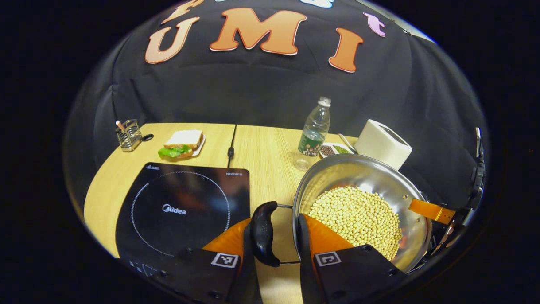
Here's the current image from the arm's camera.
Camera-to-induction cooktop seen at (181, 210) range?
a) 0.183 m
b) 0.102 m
a
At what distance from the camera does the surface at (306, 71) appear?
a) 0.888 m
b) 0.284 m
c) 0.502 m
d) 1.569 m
c
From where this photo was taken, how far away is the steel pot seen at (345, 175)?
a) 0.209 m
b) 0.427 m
a
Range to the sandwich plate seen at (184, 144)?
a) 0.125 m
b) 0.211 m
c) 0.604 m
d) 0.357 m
d
